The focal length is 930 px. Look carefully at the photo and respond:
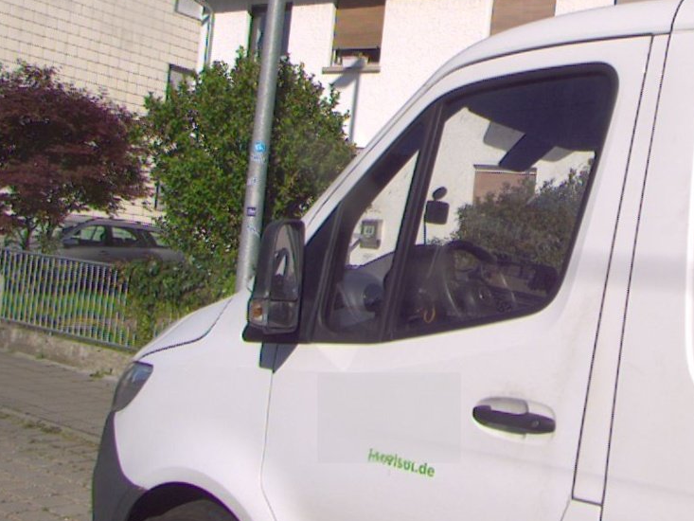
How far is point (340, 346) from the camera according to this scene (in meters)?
2.69

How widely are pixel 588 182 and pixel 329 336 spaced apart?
90cm

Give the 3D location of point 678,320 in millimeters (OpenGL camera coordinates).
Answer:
(734, -128, -1981)

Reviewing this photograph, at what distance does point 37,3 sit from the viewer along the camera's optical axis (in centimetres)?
2578

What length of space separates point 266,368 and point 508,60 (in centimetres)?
113

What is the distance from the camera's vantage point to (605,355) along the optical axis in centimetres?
210

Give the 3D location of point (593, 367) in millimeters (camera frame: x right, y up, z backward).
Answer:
(576, -240, -2123)

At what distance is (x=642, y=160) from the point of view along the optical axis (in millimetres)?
2127

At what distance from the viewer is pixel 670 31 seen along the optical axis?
6.92ft

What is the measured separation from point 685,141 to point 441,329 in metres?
0.84

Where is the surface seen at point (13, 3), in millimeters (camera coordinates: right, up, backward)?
(-7866, 6015, -25379)

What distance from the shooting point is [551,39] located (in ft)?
7.77

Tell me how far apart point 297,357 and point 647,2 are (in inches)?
53.9

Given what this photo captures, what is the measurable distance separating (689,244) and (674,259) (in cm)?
5

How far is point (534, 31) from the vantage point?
241 cm

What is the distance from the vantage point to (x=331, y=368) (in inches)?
105

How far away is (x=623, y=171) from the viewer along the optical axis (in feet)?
7.07
